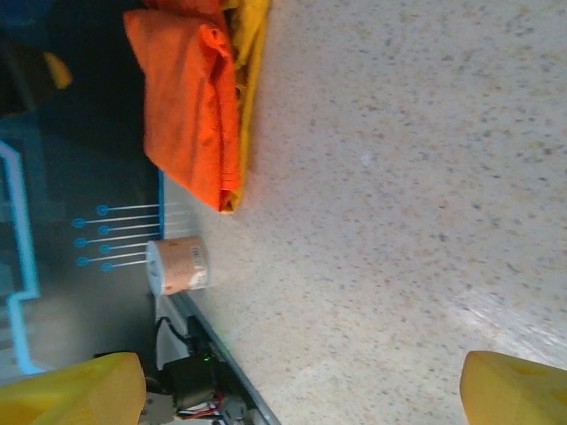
point (169, 312) depth (from camera)	70.2cm
point (398, 387) observed depth	24.7cm
point (14, 389) to point (398, 387) dist	22.9cm
real distance point (44, 236) to point (502, 62)	70.1cm
distance camera to point (14, 389)	7.3cm
distance camera to point (438, 34)	20.4cm
farther item, point (44, 236) vs point (502, 62)	Point (44, 236)
depth at point (262, 108)	36.4cm
